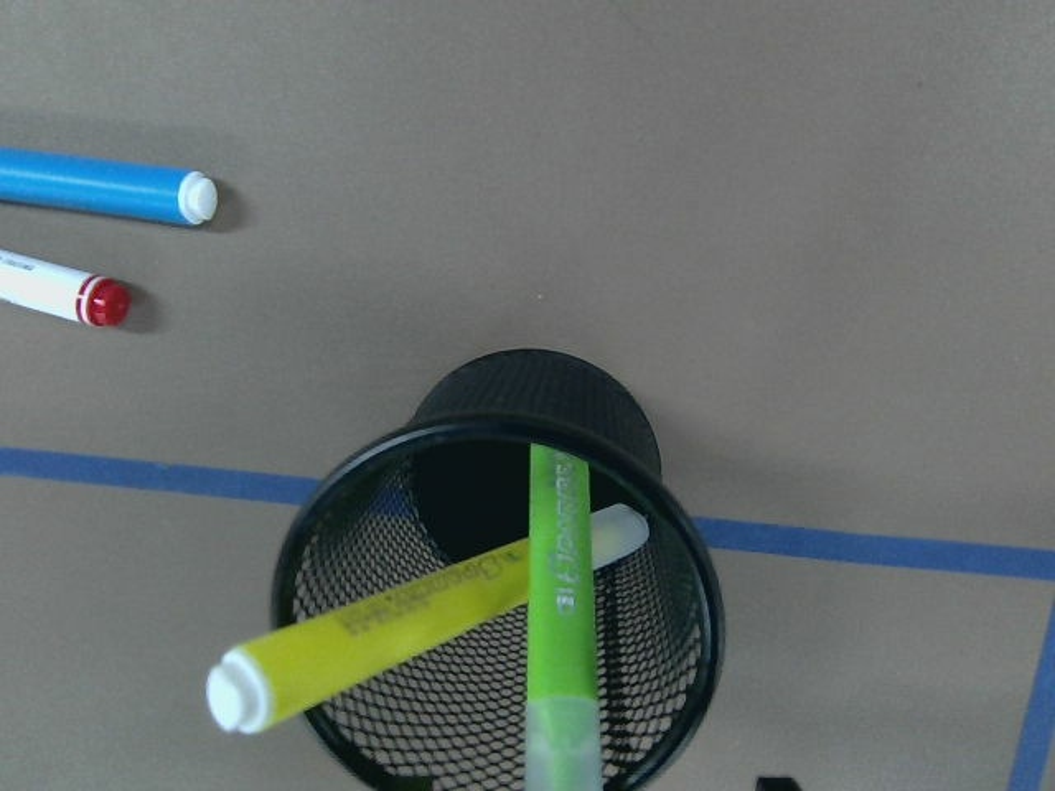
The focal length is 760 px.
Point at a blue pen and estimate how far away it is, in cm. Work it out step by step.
Position in the image: (155, 193)
Endpoints: (103, 212), (110, 162)
Span in pixels = √((110 − 103)² + (212 − 162)²) = 50 px
Physical span ≈ 1.5 cm
Distance = focal length × physical span ÷ span in pixels = 760 × 1.5 ÷ 50 = 22.8 cm
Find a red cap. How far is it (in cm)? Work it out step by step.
Position in the image: (107, 300)
Endpoints: (107, 279), (107, 325)
Span in pixels = 325 − 279 = 46 px
Physical span ≈ 1.4 cm
Distance = focal length × physical span ÷ span in pixels = 760 × 1.4 ÷ 46 = 23.1 cm
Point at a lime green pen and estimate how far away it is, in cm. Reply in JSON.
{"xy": [562, 742], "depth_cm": 15.1}
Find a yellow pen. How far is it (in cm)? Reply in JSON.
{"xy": [281, 674], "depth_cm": 13.6}
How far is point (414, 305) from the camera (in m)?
0.233
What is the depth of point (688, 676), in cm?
15.6
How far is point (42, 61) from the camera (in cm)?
22.6
